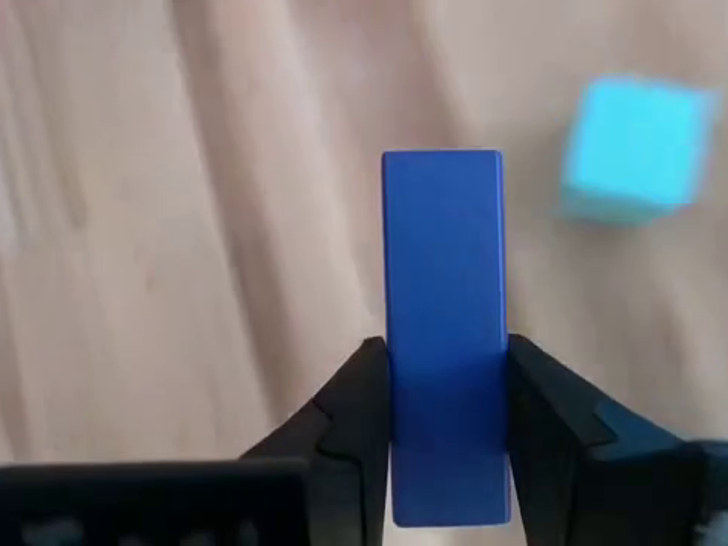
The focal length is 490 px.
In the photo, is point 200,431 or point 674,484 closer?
point 674,484

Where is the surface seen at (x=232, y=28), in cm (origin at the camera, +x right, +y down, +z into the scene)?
(-4.6, -8.7, 17.8)

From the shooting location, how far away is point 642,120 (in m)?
0.119

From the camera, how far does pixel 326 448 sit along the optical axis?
0.203ft

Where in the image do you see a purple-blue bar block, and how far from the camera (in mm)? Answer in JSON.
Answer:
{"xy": [445, 288], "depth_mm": 92}

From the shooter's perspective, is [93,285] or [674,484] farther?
[93,285]

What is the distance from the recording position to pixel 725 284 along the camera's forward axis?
0.137 m

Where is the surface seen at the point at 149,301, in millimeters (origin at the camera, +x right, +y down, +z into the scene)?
(-74, 10, 176)

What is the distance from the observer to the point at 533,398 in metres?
0.076

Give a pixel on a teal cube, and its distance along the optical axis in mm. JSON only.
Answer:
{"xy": [639, 150], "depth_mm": 119}

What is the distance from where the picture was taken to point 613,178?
0.120 meters

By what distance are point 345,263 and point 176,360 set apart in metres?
0.067

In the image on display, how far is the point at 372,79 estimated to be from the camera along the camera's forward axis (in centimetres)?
16.5

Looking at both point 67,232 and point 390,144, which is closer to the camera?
point 390,144

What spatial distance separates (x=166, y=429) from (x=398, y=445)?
0.362 ft

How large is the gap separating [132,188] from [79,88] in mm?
46

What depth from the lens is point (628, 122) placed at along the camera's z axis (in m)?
0.120

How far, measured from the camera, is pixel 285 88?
0.172m

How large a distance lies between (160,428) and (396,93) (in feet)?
0.454
